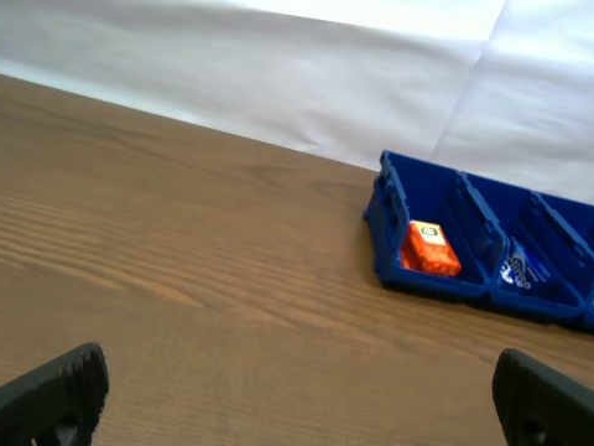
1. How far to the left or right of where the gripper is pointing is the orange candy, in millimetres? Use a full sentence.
Seen from the wrist camera, the orange candy is offset from the fingertips by 115 millimeters to the right.
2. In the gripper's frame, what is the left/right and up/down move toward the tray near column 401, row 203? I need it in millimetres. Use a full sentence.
In the tool frame, pointing the fingers straight at the tray near column 401, row 203 calls for a shift of 85 millimeters to the right and 78 millimeters down.
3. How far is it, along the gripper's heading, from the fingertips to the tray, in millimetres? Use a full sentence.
Depth-wise, along the approach, the tray lies in front of the fingers by 282 millimeters.
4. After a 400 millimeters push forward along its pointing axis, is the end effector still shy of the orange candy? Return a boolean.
false
